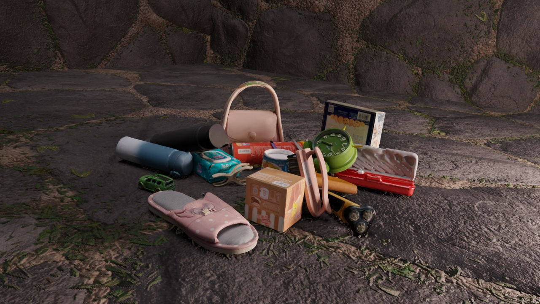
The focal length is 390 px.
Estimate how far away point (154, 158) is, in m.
0.970
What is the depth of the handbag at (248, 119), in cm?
110.6
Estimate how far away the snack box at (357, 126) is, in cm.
110.9
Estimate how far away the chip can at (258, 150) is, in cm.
108.0
